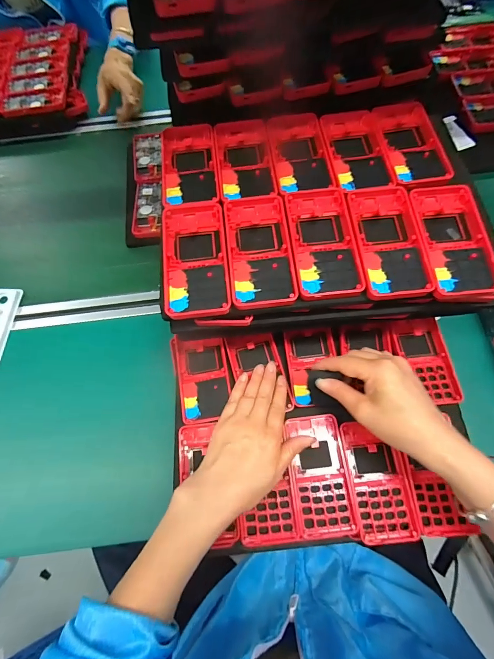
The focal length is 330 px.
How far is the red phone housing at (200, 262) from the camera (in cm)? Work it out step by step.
Edge pixels: (186, 206), (196, 318)
True size ≈ 11.2 cm
Size in the image = √((196 − 186)² + (318 − 206)²) = 112 px
Depth = focal length × true size / size in the image = 330 × 11.2 / 112 = 33.0 cm
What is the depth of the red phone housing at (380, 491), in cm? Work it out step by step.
Edge pixels: (354, 421), (383, 545)
True size ≈ 13.9 cm
Size in the image = √((383 − 354)² + (545 − 421)²) = 127 px
Depth = focal length × true size / size in the image = 330 × 13.9 / 127 = 36.1 cm
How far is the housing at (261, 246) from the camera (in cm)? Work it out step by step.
Edge pixels: (251, 199), (265, 308)
True size ≈ 11.2 cm
Size in the image = √((265 − 251)² + (308 − 199)²) = 110 px
Depth = focal length × true size / size in the image = 330 × 11.2 / 110 = 33.6 cm
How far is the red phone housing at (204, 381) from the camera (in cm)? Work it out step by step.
Edge pixels: (197, 340), (209, 422)
True size ≈ 10.4 cm
Size in the image = √((209 − 197)² + (422 − 340)²) = 83 px
Depth = focal length × true size / size in the image = 330 × 10.4 / 83 = 41.3 cm
